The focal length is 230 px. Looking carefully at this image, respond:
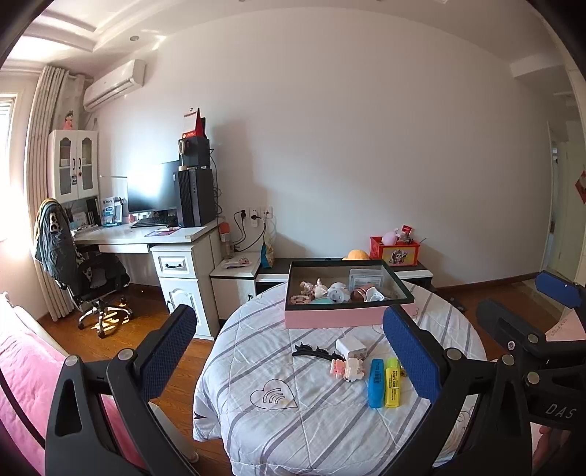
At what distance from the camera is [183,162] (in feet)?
4.25

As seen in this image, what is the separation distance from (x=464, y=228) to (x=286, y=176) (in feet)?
5.29

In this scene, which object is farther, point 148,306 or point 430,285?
point 148,306

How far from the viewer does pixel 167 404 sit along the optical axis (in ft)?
2.69

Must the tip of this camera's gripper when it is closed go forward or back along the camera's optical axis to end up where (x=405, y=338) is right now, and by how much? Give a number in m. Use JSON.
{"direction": "back", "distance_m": 0.048}

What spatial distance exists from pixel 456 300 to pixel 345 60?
2244 millimetres

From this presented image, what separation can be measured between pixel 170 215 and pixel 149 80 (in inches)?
54.00

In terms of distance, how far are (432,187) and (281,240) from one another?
129.1 cm

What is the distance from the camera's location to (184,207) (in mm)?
1320

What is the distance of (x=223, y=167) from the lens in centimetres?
158.0

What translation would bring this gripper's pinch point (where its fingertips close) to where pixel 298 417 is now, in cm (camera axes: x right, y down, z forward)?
(1.5, 20.8, 10.9)

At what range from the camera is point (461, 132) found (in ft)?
4.41

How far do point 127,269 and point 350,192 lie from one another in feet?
7.52

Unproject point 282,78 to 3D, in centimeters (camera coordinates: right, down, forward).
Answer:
(-4.0, -122.4, 138.2)

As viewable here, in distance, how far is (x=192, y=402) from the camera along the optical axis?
34.05 inches

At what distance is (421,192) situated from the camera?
1520 millimetres

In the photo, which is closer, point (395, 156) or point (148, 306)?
point (395, 156)

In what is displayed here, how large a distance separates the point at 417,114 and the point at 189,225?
1891mm

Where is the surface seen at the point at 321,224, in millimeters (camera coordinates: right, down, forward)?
(243, -119, 1644)

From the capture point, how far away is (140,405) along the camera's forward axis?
4.0cm

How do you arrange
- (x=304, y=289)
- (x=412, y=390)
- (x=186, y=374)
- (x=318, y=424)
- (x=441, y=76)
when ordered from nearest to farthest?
1. (x=318, y=424)
2. (x=412, y=390)
3. (x=304, y=289)
4. (x=186, y=374)
5. (x=441, y=76)

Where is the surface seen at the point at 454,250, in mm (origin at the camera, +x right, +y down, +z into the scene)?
(1487, 85, 1609)

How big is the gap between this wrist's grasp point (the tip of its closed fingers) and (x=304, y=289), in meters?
0.47

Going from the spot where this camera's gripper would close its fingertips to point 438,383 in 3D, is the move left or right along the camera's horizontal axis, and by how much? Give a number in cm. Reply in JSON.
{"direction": "right", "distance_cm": 5.2}

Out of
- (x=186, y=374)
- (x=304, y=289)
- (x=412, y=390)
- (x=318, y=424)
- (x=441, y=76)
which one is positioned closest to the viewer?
(x=318, y=424)

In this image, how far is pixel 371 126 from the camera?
1433 mm

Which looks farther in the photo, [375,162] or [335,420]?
[375,162]
